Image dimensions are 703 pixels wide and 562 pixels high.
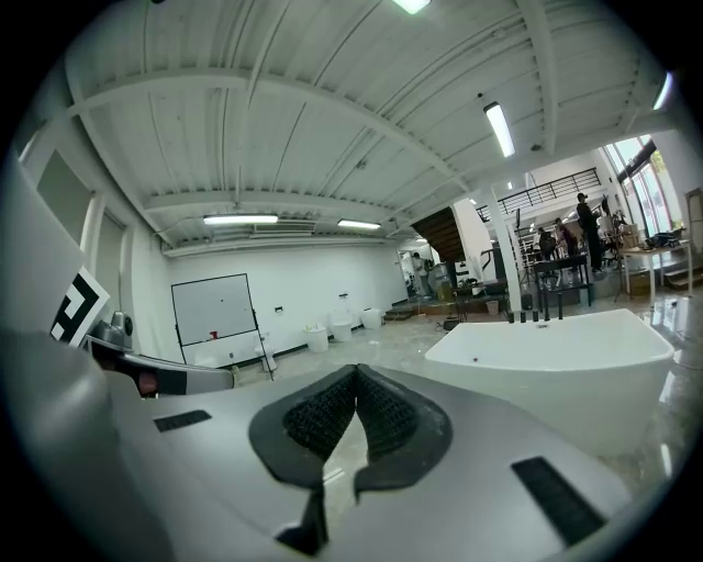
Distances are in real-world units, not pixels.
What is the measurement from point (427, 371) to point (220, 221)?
3.296 meters

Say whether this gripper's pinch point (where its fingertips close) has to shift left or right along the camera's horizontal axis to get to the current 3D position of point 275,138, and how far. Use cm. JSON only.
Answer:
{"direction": "left", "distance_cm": 91.9}

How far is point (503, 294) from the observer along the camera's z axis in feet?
10.394

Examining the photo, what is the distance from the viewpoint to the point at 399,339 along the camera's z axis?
124.52 inches

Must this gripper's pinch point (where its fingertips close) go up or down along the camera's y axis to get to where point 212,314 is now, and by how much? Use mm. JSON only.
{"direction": "down", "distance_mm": 408}

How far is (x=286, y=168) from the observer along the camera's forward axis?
6.483 feet

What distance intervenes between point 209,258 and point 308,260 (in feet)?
7.742

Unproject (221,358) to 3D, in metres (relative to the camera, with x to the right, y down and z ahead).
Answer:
(-2.806, 1.558, 2.765)

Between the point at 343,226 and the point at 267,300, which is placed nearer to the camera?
the point at 267,300

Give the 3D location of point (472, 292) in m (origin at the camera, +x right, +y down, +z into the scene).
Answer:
(2.972, 0.217, 3.734)

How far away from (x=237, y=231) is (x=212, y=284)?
1.450m

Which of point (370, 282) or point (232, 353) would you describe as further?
point (370, 282)

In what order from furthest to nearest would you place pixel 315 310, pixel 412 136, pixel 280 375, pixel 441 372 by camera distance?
pixel 315 310
pixel 280 375
pixel 412 136
pixel 441 372

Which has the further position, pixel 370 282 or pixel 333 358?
pixel 370 282

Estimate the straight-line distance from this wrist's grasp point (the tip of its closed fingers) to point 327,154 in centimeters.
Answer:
258.8

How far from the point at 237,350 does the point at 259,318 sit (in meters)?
0.851

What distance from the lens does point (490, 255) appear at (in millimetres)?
3447

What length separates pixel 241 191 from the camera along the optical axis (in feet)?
6.794

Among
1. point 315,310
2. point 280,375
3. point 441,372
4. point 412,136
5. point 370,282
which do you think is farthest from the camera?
point 370,282

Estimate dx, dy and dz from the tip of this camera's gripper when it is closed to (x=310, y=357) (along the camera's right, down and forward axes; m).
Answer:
(-0.916, 1.442, 3.073)

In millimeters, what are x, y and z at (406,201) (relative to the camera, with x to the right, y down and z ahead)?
(1260, -2032, 3765)

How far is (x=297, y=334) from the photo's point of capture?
12.579 ft

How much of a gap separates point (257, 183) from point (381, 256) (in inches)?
179.31

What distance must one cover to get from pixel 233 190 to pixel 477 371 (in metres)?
3.444

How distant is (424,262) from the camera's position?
5955mm

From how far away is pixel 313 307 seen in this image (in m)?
4.182

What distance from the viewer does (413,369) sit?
193.1cm
